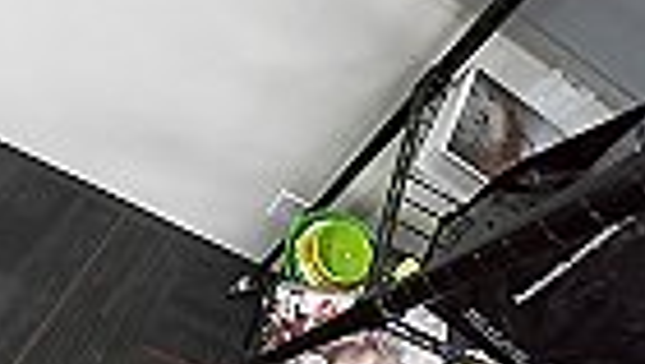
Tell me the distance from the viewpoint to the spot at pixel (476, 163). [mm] 413
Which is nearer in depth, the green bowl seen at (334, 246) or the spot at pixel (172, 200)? green bowl seen at (334, 246)
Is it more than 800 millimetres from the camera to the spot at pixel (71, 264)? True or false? true
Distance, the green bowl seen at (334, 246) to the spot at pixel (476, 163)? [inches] 14.0
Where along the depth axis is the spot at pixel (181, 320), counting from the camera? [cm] 118.3
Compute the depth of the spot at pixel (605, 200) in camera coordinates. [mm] 210
